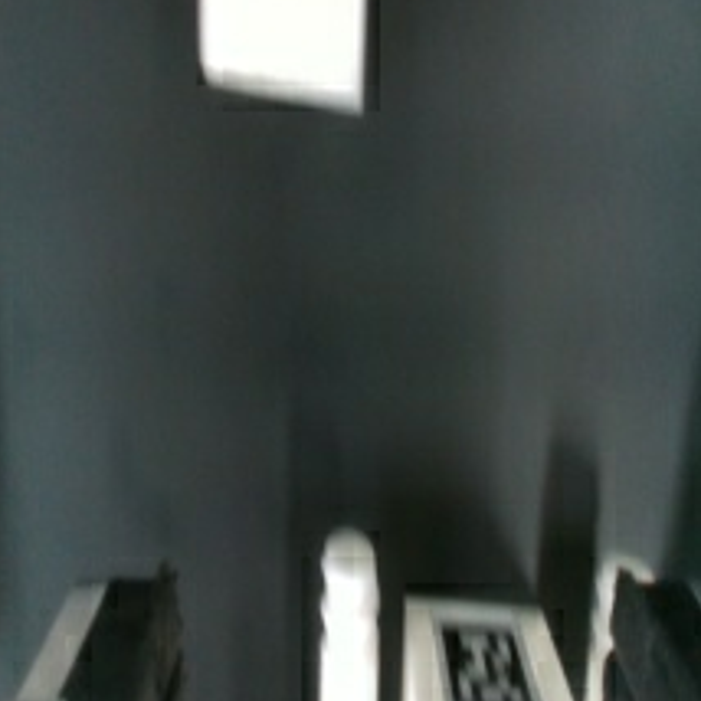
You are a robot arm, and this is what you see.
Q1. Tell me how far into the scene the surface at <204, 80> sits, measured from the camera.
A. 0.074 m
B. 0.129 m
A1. B

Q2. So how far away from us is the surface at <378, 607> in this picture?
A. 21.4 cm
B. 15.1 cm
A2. B

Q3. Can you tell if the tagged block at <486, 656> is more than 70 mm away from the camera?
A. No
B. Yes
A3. B

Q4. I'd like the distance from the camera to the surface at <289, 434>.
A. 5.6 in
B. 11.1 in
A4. A

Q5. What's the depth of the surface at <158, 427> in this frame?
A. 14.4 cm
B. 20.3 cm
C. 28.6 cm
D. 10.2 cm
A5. A

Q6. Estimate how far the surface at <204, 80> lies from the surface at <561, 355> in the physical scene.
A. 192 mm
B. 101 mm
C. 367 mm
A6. B

